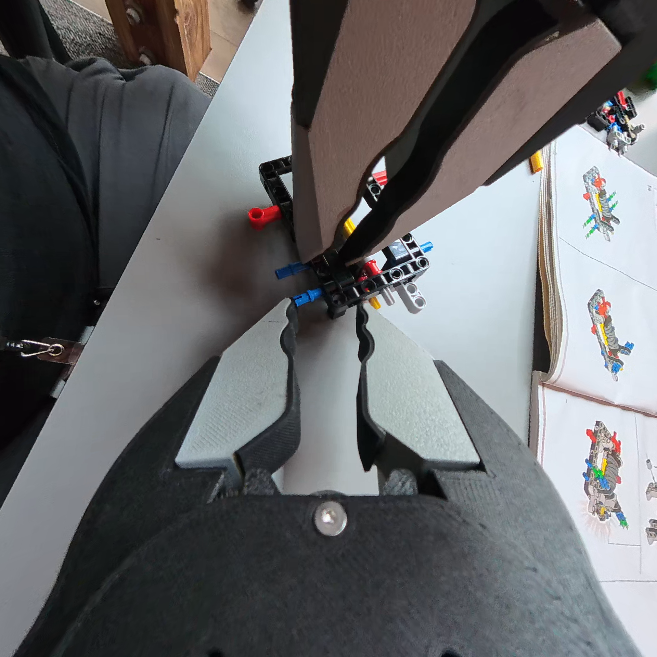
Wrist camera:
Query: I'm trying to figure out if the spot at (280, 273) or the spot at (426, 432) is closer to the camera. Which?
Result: The spot at (426, 432).
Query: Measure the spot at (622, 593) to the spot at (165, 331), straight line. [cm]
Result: 36.3 cm.
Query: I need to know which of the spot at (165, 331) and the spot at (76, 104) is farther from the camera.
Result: The spot at (76, 104).
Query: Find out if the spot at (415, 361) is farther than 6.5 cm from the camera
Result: Yes.
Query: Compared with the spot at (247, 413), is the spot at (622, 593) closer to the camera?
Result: No.
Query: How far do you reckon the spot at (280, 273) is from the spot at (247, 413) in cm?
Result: 7.8 cm.
